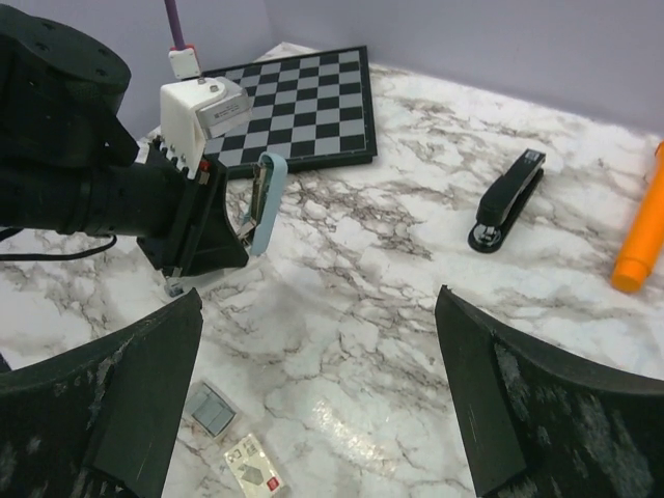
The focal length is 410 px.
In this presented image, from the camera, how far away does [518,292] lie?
16.26 inches

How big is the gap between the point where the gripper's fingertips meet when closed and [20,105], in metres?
0.193

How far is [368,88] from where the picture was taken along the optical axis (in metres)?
0.650

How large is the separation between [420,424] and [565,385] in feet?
1.018

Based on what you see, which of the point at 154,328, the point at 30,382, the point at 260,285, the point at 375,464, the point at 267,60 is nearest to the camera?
the point at 30,382

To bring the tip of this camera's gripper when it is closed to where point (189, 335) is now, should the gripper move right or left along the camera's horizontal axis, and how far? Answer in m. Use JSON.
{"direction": "left", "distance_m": 0.042}

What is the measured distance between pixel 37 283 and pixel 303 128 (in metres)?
0.417

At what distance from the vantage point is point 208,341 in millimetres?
432

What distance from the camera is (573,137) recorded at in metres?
0.541

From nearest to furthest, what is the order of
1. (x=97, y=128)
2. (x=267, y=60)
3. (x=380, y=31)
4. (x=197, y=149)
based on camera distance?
(x=97, y=128), (x=197, y=149), (x=380, y=31), (x=267, y=60)

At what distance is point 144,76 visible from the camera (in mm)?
699

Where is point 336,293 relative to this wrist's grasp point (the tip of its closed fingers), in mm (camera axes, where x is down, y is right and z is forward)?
(26, 8, 297)

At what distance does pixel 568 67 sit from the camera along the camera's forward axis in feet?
1.786

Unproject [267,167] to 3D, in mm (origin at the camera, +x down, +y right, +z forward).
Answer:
(-76, -61, 370)

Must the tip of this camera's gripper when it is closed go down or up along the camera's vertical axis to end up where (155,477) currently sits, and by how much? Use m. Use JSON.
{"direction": "down", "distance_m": 0.042}

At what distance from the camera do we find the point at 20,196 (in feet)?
0.767

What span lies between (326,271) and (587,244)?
0.285 meters

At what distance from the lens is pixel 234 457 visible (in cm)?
34.0

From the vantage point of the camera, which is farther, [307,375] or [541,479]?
[307,375]

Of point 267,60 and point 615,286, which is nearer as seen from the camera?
point 615,286

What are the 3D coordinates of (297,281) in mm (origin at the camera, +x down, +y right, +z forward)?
(35, -43, 463)

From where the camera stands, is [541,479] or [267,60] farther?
[267,60]

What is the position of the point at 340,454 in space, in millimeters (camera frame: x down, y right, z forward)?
(173, 5, 344)

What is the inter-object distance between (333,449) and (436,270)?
210mm

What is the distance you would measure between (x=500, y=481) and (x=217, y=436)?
331mm

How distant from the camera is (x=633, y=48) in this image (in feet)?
1.589

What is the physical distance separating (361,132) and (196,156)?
1.112 ft
